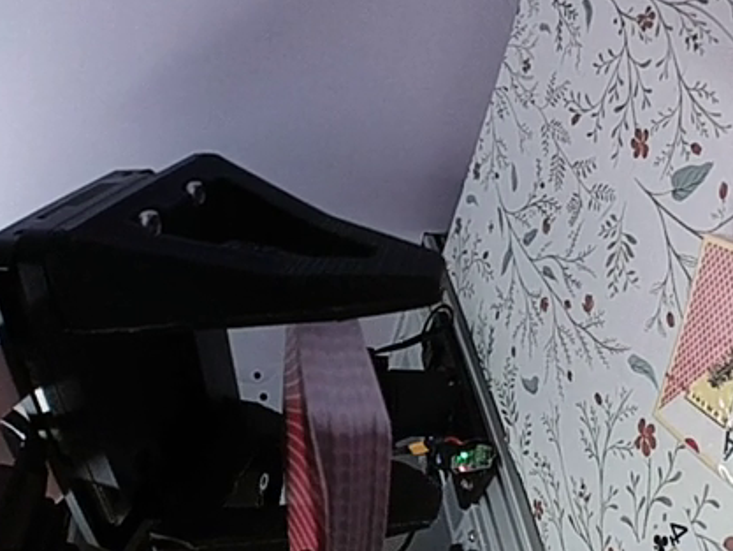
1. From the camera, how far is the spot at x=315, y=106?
59.9 cm
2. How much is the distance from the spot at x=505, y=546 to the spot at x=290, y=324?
38.7 cm
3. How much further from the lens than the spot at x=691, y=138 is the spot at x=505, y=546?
15.7 cm
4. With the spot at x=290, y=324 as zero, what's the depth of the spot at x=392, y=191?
55.6 cm
